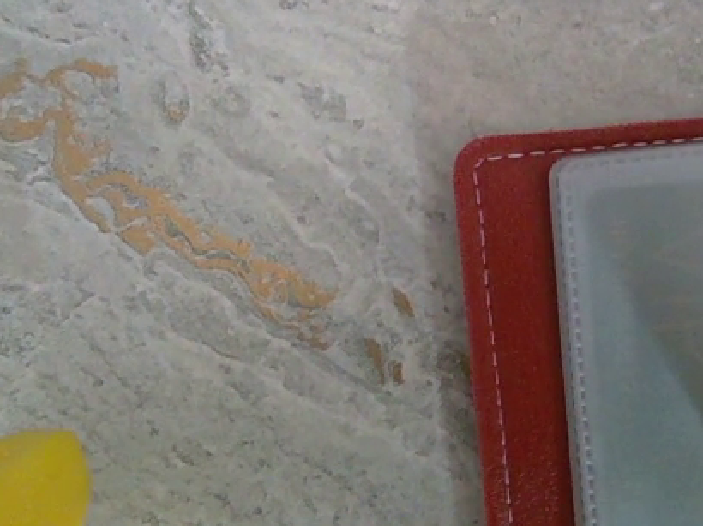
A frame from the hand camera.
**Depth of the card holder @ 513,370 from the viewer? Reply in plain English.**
4.0 in, roughly.

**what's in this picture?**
a red stitched holder with a clear plastic sleeve lies on a grey stone-look surface with orange-brown veins, and a bit of something yellow shows in the bottom left corner.

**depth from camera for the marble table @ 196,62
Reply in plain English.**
Roughly 4.1 in.

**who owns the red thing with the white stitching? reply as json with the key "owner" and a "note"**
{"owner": null, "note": "can't tell who owns it from the photo"}

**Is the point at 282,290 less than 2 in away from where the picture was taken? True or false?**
false

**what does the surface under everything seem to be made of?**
it looks like stone, or something made to look like stone.

